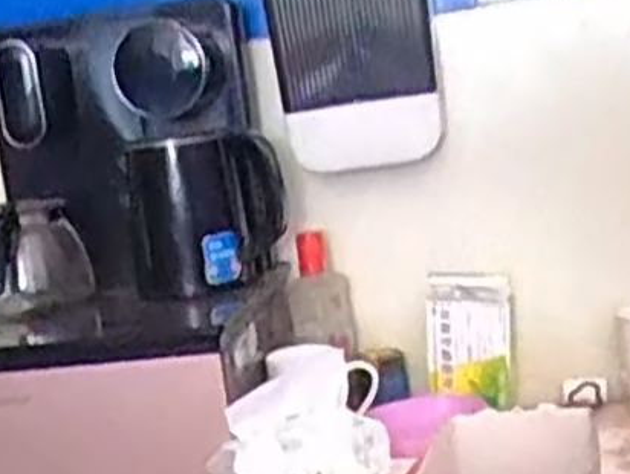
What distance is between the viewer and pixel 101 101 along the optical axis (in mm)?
1161

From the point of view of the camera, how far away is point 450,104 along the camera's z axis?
1154 mm

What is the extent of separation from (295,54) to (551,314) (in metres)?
0.444

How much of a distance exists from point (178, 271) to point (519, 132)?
0.389 m

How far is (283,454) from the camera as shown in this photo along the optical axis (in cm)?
97.3

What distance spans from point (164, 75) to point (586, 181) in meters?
0.482

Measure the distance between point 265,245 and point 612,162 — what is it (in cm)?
39.9

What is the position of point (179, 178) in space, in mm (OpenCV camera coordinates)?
(-138, -60, 1133)

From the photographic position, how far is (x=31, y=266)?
1133mm

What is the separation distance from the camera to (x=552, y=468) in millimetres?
929

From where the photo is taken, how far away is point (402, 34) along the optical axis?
3.574ft

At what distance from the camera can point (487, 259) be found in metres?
1.265

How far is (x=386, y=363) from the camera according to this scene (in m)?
1.218

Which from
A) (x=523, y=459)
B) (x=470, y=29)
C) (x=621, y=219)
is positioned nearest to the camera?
(x=523, y=459)

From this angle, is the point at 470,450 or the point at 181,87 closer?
the point at 470,450

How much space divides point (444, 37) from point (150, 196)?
0.343 metres

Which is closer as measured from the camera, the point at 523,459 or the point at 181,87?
the point at 523,459

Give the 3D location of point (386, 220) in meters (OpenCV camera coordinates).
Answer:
(0.078, -0.018, 1.209)

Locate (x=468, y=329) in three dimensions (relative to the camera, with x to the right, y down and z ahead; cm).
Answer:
(16.7, 10.0, 119.8)

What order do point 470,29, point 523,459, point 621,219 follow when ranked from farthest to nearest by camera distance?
point 621,219 > point 470,29 > point 523,459

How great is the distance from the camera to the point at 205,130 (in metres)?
1.116

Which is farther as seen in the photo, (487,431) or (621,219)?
(621,219)

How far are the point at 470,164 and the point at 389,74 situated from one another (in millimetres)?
162
